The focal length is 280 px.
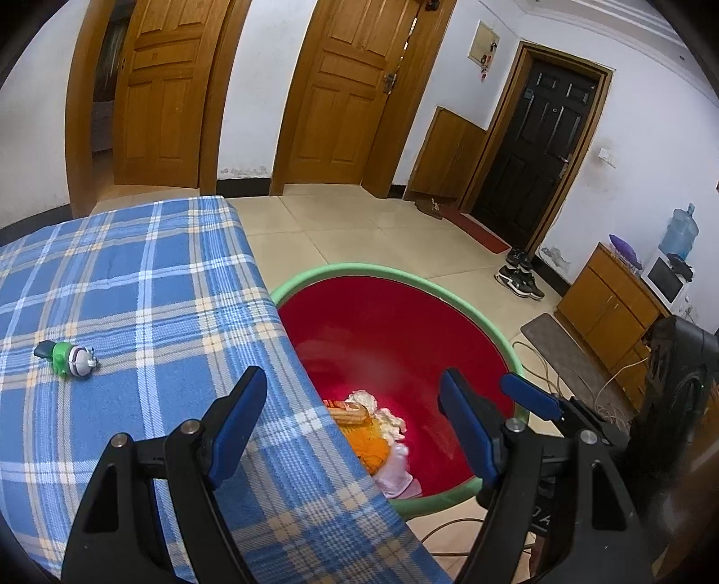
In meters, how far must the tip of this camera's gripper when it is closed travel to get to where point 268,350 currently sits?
0.064

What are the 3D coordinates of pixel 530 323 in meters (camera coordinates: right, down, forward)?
(0.987, 0.150, 1.334)

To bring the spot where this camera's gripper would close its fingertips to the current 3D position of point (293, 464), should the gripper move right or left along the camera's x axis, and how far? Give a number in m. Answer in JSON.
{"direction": "left", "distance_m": 0.031}

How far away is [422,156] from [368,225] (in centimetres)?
93.2

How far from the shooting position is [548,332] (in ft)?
4.350

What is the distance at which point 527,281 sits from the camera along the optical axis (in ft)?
5.076

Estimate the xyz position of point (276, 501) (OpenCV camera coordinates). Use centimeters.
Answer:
(-3.7, 9.6, 10.0)

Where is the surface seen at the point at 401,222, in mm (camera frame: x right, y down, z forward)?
(311, -517, 1856)

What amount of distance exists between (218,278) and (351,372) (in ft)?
0.783

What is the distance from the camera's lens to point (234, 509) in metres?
0.090

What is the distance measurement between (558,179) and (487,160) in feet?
2.472

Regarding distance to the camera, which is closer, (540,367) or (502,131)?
(540,367)

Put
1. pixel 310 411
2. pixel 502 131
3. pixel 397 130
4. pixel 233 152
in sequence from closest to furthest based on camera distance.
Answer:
1. pixel 310 411
2. pixel 233 152
3. pixel 397 130
4. pixel 502 131

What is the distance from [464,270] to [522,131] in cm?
170.3

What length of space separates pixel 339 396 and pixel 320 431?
0.268 meters

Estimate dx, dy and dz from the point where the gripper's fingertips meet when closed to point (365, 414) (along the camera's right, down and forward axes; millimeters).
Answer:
(13, 124, 219)

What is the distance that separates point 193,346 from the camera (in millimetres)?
150

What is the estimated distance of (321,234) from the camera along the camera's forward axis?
1.432m

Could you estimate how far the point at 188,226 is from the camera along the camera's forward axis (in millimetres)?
244

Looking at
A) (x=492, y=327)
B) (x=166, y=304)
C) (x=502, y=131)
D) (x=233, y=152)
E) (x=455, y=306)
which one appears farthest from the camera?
(x=502, y=131)

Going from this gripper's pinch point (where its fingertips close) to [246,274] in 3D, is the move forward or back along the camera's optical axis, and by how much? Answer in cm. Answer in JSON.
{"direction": "forward", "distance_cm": 8.1}

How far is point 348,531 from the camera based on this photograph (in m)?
0.096

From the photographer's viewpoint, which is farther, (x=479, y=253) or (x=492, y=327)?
(x=479, y=253)

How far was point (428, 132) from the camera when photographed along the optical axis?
188.0 cm

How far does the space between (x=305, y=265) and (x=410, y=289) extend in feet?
3.087

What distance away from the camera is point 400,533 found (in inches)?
3.88

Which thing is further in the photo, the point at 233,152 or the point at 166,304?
the point at 233,152
